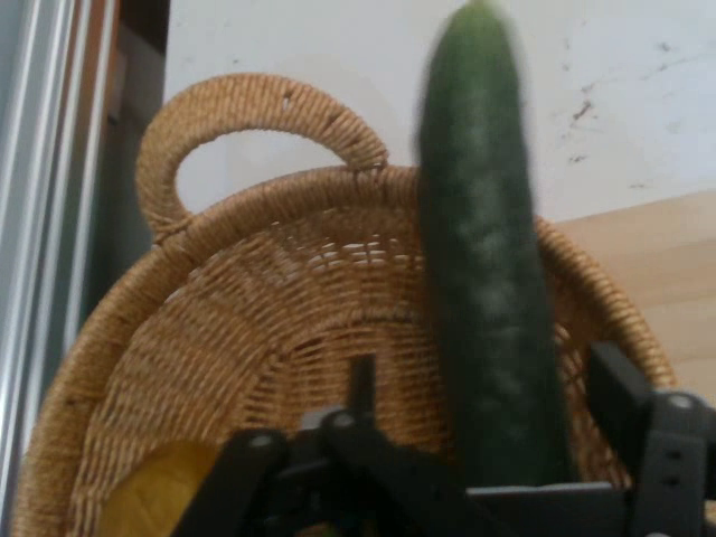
In this picture, how far from the camera is the surface at (552, 464)? Reply in plain English.
Looking through the camera, the surface at (552, 464) is about 21.6 centimetres away.

What's the range from the camera to the surface at (192, 314)? Reply in plain English.
The surface at (192, 314) appears at a camera distance of 32.3 centimetres.

The surface at (304, 233) is it farther from camera than the cucumber at (487, 291)?
yes

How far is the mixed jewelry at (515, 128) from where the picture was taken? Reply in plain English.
I can't see the mixed jewelry here.

